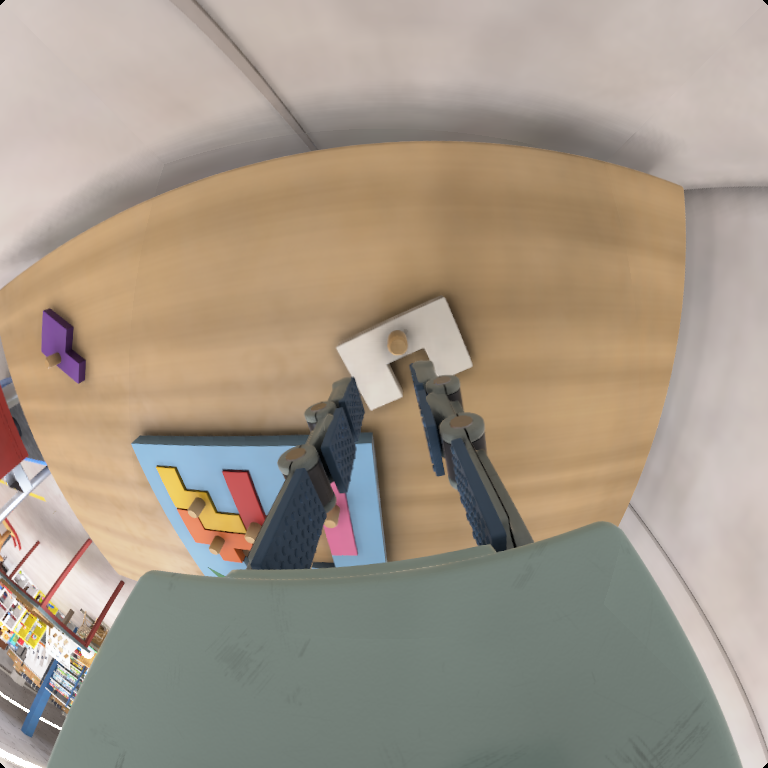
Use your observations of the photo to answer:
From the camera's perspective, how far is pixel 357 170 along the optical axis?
188 millimetres

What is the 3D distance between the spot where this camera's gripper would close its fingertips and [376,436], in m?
0.10

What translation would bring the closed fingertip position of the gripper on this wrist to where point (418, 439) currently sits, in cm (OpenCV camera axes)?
(2.8, 3.5, 9.6)

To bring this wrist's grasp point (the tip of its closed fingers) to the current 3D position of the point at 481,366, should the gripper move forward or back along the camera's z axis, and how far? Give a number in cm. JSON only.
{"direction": "forward", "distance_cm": 7.1}

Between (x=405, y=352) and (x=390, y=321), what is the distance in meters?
0.02

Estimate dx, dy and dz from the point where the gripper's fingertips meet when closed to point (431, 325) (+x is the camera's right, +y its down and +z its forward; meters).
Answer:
(0.031, -0.051, 0.048)

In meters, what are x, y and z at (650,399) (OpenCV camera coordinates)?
(0.267, 0.016, 0.249)

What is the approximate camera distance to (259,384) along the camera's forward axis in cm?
25.0

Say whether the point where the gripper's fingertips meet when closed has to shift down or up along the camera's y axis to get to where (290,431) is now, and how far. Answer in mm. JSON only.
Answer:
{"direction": "down", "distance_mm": 30}

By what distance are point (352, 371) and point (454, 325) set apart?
7.9cm

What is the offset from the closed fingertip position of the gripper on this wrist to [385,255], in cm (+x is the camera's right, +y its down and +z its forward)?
(0.0, -9.9, 4.2)

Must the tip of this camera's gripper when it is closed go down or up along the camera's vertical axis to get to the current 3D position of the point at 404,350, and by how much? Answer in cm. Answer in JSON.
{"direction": "up", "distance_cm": 3.2}

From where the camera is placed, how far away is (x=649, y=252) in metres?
0.20

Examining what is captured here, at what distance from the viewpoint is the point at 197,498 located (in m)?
0.27

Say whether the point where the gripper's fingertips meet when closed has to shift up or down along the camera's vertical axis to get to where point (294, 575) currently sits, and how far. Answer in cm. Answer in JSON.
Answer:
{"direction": "down", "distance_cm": 2.5}

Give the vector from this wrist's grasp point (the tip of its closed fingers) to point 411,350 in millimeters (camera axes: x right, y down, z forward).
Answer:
(18, -34, 55)

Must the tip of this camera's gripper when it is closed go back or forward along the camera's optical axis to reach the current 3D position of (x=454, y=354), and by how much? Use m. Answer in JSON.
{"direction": "forward", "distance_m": 0.055}

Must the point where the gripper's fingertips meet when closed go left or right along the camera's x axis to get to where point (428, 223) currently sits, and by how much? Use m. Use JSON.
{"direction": "right", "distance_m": 0.029}

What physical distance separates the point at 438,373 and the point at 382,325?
0.174 feet

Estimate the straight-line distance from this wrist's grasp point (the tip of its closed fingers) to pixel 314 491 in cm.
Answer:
7.1
